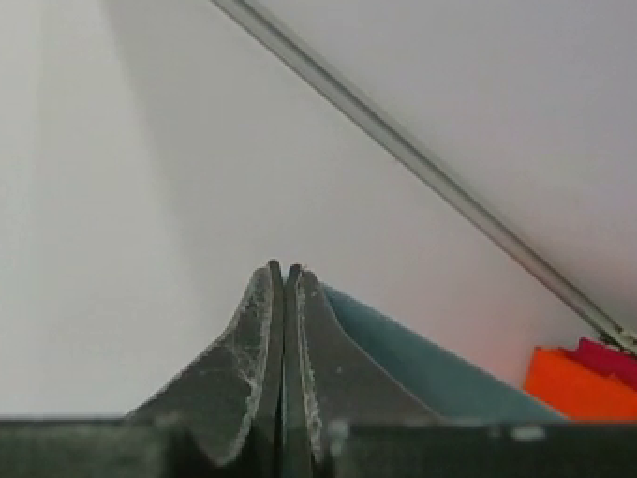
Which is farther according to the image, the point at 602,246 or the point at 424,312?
the point at 424,312

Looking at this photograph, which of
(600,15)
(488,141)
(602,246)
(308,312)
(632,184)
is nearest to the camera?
(308,312)

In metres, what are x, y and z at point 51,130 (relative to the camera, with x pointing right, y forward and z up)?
(-0.295, 0.793, 0.120)

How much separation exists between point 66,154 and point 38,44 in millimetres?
124

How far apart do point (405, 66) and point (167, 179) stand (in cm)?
30.9

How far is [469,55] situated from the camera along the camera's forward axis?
593 millimetres

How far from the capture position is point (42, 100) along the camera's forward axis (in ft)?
2.58

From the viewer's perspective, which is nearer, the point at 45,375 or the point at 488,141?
the point at 488,141

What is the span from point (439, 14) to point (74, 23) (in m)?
0.43

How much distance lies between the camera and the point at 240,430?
0.246ft

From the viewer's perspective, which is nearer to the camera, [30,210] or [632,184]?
[632,184]

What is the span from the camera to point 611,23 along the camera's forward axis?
1.427 feet

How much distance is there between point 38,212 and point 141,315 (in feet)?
0.54

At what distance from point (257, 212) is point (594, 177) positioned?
15.35 inches

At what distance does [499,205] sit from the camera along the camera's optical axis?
89.2 cm

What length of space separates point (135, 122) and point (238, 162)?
0.417 feet

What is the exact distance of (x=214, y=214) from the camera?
86.0 cm

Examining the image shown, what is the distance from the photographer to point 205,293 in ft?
2.85

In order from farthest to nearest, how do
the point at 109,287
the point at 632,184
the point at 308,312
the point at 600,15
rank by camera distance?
1. the point at 109,287
2. the point at 632,184
3. the point at 600,15
4. the point at 308,312

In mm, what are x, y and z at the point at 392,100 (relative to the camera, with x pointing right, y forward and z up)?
(81, 801, 153)

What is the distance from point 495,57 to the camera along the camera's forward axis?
0.56 meters

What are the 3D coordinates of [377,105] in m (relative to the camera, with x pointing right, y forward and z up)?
(0.068, 0.852, 0.156)

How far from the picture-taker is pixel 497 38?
1.768ft
